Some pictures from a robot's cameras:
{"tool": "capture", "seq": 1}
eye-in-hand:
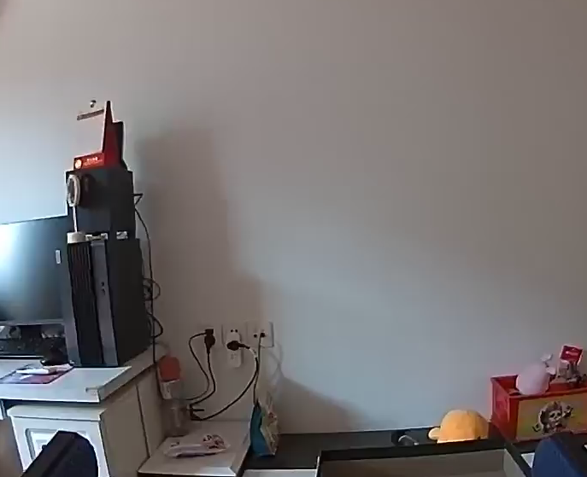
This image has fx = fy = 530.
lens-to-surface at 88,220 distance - 1.49m
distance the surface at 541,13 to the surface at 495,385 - 1.35m
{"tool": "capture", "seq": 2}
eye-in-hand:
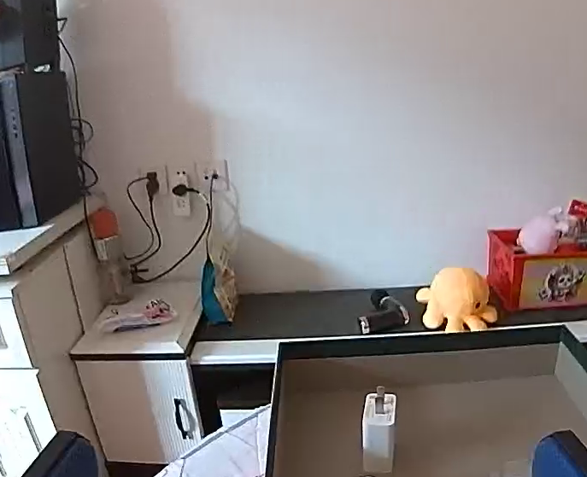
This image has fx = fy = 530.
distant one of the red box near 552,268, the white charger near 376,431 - the red box
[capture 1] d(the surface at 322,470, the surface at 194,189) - 1.23m
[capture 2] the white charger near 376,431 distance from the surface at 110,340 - 1.00m
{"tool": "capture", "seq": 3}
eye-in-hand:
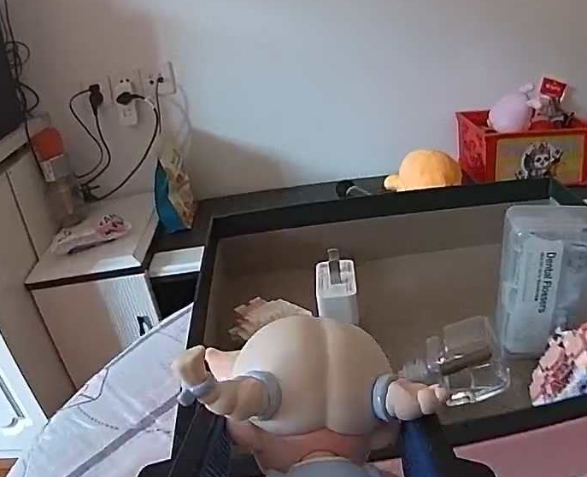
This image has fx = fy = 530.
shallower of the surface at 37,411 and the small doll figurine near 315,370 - the small doll figurine near 315,370
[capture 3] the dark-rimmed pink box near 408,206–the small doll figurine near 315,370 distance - 0.31m
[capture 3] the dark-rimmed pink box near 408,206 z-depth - 0.40m
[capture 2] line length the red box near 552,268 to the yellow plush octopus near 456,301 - 0.30m
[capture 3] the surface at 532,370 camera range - 0.28m
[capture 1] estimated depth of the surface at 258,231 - 1.73m
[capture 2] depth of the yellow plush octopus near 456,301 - 1.20m
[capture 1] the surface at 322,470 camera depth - 0.70m
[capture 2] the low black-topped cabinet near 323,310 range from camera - 1.38m
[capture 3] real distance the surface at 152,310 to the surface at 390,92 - 0.82m
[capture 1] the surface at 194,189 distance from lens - 1.76m
